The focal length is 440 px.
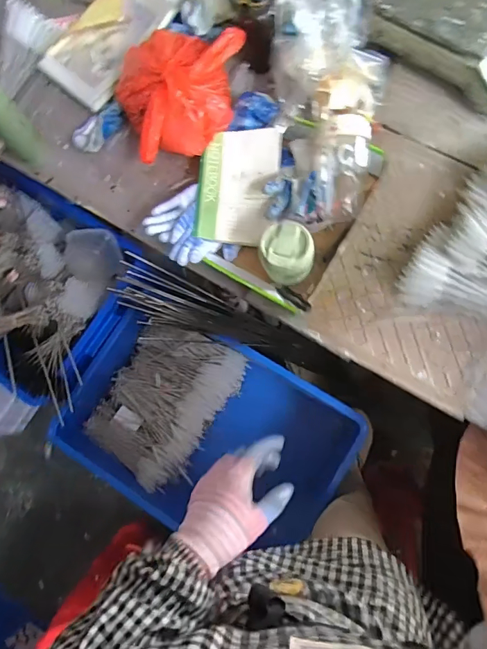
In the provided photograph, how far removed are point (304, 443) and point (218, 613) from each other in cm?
71.4

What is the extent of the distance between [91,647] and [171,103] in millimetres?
696

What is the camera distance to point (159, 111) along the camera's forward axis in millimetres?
708

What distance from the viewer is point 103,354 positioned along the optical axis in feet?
3.286

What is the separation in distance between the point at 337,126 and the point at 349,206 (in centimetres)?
12.0

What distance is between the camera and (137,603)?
0.376 metres

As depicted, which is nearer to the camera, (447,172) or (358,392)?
(447,172)

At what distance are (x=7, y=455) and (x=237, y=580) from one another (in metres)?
1.157

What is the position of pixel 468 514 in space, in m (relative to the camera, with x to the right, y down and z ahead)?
(0.346, 0.292, 0.672)

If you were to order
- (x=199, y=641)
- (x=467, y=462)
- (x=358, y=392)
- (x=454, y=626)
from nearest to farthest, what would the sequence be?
1. (x=199, y=641)
2. (x=454, y=626)
3. (x=467, y=462)
4. (x=358, y=392)

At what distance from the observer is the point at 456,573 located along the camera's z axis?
0.739 m

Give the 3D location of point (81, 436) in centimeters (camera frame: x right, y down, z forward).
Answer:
(-39.2, 27.1, 105.8)

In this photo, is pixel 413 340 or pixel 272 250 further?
pixel 413 340

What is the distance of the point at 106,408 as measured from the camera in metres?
1.066

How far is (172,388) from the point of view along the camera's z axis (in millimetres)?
1048

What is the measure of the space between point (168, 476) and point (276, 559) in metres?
0.442

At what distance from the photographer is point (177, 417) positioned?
3.385 feet

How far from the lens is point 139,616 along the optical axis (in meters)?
0.366

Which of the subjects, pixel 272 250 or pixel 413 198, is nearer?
pixel 272 250

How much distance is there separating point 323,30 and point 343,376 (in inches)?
34.58

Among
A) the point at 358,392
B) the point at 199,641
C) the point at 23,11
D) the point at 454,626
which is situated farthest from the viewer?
the point at 358,392

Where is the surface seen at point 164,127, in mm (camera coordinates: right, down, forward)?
(-131, -324, 720)

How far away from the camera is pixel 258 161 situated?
2.438 feet
